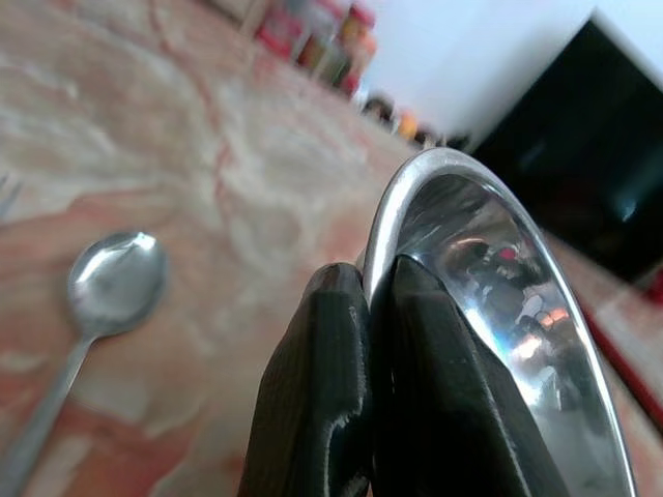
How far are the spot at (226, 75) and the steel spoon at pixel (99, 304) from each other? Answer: roughly 416 mm
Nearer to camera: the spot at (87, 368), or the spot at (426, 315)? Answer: the spot at (426, 315)
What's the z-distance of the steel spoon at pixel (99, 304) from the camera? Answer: roughly 171 mm
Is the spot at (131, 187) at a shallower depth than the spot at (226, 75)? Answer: yep
